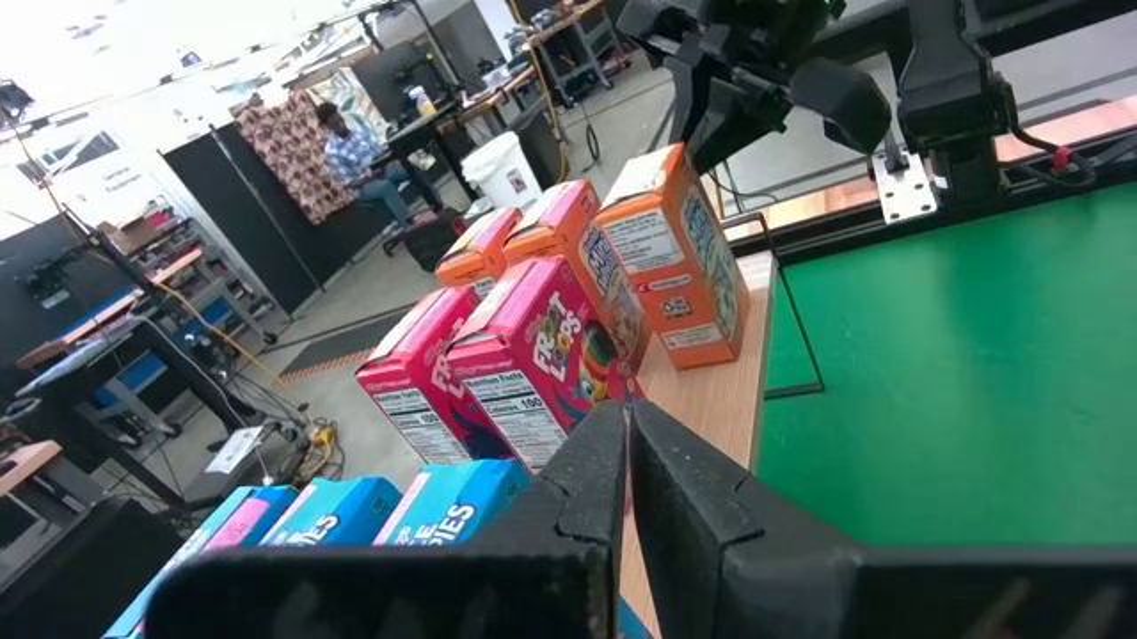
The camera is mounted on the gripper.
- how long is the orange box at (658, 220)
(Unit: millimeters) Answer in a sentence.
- It measures roughly 137 mm.
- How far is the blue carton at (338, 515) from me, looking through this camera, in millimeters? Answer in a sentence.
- I'd estimate 195 mm.
